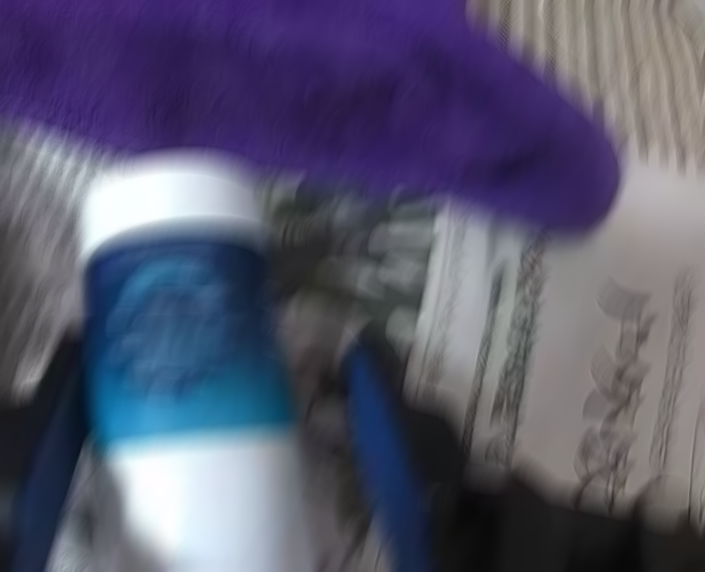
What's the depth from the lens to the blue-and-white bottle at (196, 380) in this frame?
92 mm.
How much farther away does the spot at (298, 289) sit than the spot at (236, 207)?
27 mm.
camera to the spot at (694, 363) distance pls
140 mm.
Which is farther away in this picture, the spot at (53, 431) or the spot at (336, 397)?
The spot at (336, 397).
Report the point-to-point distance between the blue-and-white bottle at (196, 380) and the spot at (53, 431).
23 mm.
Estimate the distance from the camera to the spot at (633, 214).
151 mm.
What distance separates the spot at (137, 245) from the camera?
98 mm.
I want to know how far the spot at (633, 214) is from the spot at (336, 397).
90 mm.
